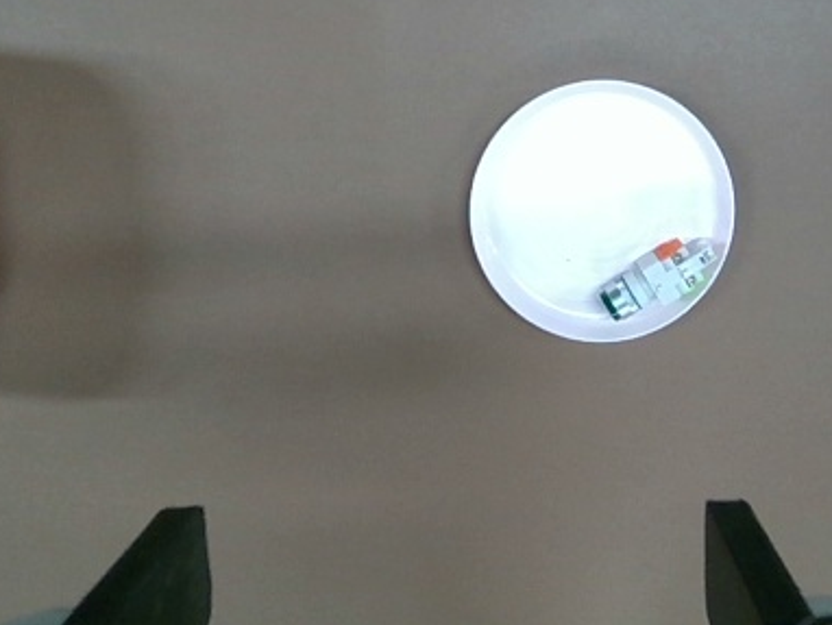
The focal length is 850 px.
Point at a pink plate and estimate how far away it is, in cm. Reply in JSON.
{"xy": [602, 210], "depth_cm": 60.3}
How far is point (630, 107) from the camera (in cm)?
58.9
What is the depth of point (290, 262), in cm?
61.7
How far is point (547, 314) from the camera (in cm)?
60.7
